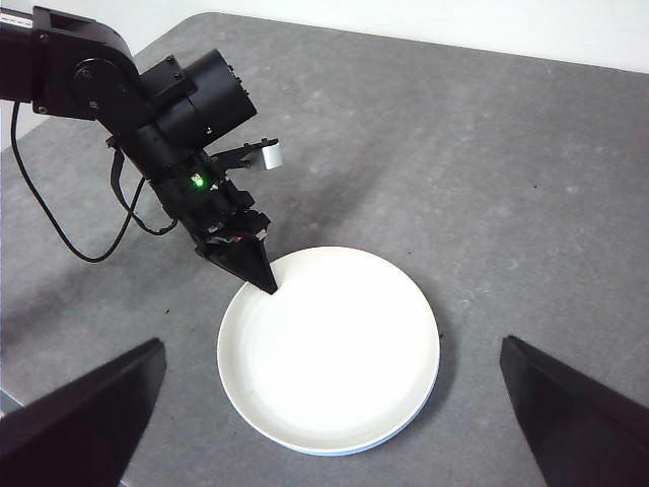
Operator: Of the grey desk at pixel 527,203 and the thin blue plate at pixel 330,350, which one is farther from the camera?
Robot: The grey desk.
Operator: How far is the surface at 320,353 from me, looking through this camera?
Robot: 0.451 m.
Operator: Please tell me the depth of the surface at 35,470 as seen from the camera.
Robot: 0.077 m.
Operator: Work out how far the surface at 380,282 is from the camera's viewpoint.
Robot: 0.476 m.
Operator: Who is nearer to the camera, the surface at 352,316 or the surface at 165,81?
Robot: The surface at 165,81.
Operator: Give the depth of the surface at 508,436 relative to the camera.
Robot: 0.389 m.
